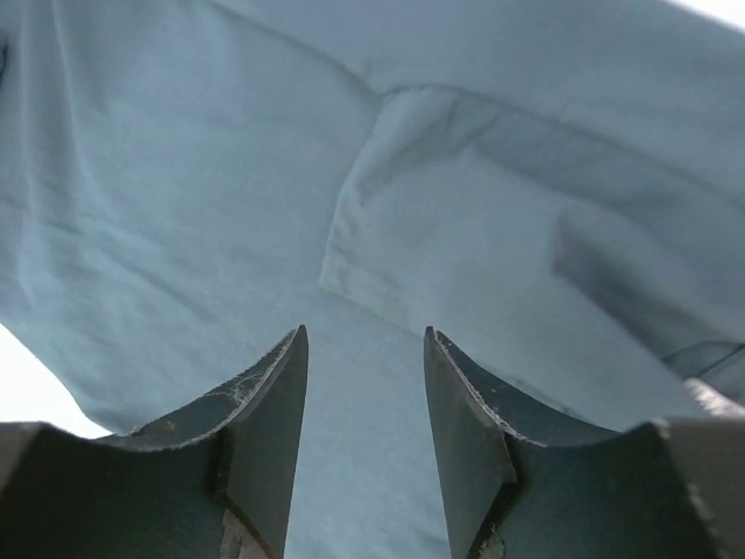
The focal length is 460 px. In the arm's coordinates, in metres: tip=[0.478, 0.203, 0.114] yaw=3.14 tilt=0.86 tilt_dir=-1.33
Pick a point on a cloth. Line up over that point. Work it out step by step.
Cloth: pixel (510, 175)
Going straight down, the gripper lands at: (415, 312)
Error right in the image ≈ 0.048 m
Error up in the image ≈ 0.070 m
Image right, in the arm's axes = (cos(yaw), sin(yaw)) = (cos(3.14), sin(3.14)) = (-1.000, 0.002)
Image up, in the arm's axes = (-sin(yaw), cos(yaw)) = (-0.002, -1.000)
Move = error right · image right + error up · image up = 0.048 · (-1.000, 0.002) + 0.070 · (-0.002, -1.000) = (-0.048, -0.070) m
Goal = tip + move = (0.478, 0.203) + (-0.048, -0.070) = (0.430, 0.133) m
Length of the move = √((-0.048)² + (-0.070)²) = 0.085 m
Already lined up (within 0.02 m)? 0.085 ≥ 0.02, so no
